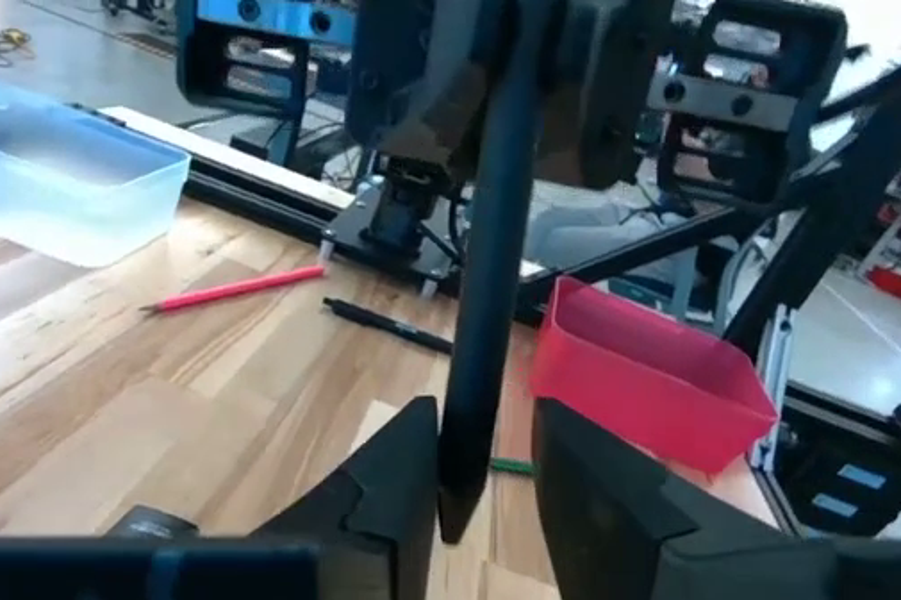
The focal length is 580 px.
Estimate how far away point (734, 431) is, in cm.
43.9
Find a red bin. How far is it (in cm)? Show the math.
Location: (644, 374)
Opposite edges: (540, 337), (767, 430)
Span in pixels = √((767 − 540)² + (430 − 337)²) = 245 px
True span ≈ 18.4 cm
Distance from the camera = focal length × true span / span in pixels = 580 × 18.4 / 245 = 43.6 cm
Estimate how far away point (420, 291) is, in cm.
56.9
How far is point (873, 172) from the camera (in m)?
0.48
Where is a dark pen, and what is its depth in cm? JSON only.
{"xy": [343, 309], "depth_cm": 48.1}
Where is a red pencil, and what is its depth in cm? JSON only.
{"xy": [264, 283], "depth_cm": 47.7}
